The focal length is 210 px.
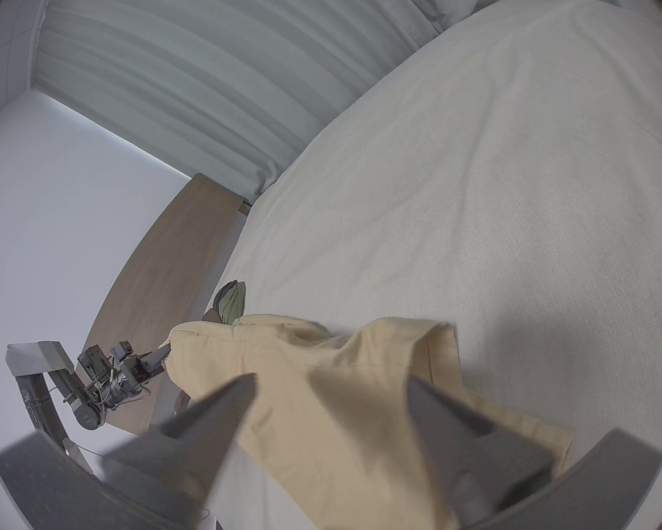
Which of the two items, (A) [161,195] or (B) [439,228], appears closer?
(B) [439,228]

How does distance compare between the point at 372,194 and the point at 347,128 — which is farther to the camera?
the point at 347,128

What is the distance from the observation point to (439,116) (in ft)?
0.882

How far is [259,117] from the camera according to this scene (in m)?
0.981

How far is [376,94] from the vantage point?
0.630 meters

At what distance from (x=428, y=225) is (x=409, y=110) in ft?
1.086

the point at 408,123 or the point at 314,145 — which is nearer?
the point at 408,123

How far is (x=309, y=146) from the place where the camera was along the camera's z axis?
99.7cm

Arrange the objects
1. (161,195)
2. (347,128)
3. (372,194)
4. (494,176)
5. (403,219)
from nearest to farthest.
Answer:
(494,176) < (403,219) < (372,194) < (347,128) < (161,195)

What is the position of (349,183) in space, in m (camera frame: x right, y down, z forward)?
(0.035, -0.159, 0.397)

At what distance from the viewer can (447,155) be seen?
0.219m

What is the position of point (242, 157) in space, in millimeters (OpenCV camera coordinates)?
(-541, -661, 1154)

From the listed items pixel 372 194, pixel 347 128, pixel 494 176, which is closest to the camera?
pixel 494 176

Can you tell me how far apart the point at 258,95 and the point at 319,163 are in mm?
653

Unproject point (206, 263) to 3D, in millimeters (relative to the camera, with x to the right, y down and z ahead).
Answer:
(-696, -8, 1071)

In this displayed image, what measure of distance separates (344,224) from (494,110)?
0.883 feet

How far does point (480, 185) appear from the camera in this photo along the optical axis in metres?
0.164

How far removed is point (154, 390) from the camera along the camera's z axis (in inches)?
25.55

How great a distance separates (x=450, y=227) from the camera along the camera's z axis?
0.174 meters

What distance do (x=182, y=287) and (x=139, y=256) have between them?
281 millimetres

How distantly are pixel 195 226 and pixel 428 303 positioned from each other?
1.314 metres

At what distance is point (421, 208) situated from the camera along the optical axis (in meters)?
0.213

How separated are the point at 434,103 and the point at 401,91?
243 mm
